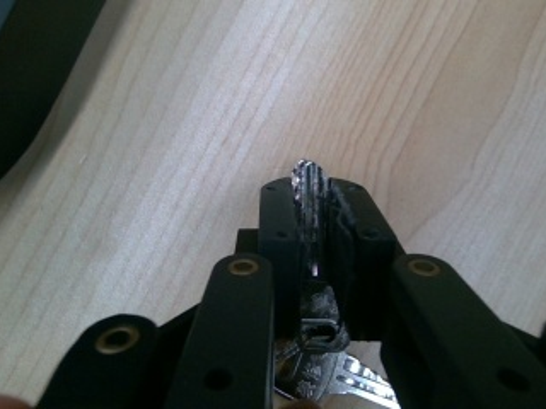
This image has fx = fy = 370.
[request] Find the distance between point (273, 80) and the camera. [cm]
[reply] Approx. 11.4 cm.
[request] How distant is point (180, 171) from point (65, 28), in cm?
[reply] Approx. 5.0 cm.
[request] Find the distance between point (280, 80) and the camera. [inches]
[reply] Approx. 4.5 in.
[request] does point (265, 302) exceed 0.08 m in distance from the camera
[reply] No.
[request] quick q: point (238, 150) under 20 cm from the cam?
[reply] Yes.
